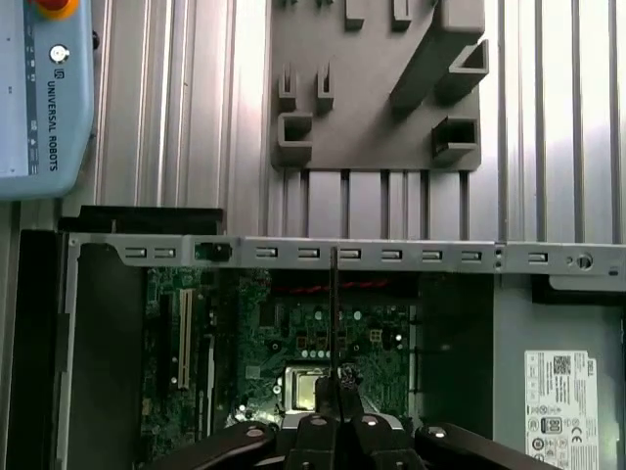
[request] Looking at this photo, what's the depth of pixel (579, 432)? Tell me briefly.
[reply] Roughly 22.0 cm.
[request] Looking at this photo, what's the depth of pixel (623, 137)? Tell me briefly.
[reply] Roughly 39.1 cm.
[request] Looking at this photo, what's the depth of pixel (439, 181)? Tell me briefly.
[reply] Roughly 38.3 cm.
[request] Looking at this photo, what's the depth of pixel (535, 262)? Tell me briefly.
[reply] Roughly 21.1 cm.
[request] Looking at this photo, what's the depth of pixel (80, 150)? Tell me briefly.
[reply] Roughly 33.6 cm.
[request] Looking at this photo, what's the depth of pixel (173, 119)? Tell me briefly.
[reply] Roughly 37.9 cm.
